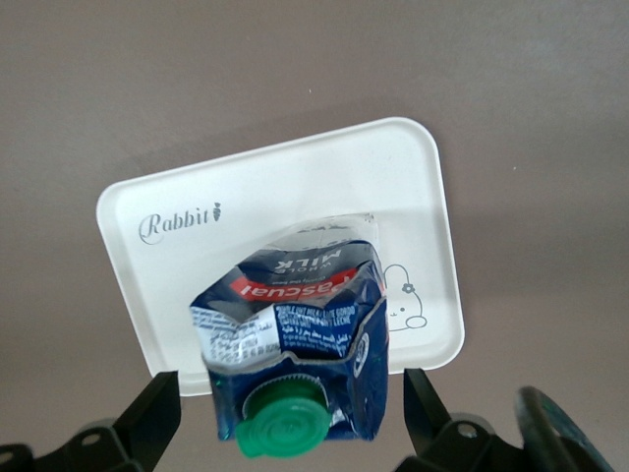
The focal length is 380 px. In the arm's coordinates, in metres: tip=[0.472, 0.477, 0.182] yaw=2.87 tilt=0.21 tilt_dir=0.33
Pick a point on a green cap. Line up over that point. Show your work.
Green cap: pixel (287, 423)
Where the gripper would land: (291, 376)
Offset right in the picture ~ 0.005 m
Offset up in the picture ~ 0.001 m
Picture right, in the arm's axes = (cos(yaw), sin(yaw)) = (cos(2.87), sin(2.87)) = (-0.963, 0.268)
Picture up, in the arm's axes = (-sin(yaw), cos(yaw)) = (-0.268, -0.963)
Move = offset right * picture right + offset up * picture up = 0.005 * (-0.963, 0.268) + 0.001 * (-0.268, -0.963) = (-0.005, 0.000) m
Target = tip + move = (0.472, 0.477) + (-0.005, 0.000) = (0.467, 0.477) m
Distance to move = sqrt((-0.005)**2 + 0.000**2) = 0.005 m
Lined up before the move (within 0.02 m)? 0.005 < 0.02, so yes
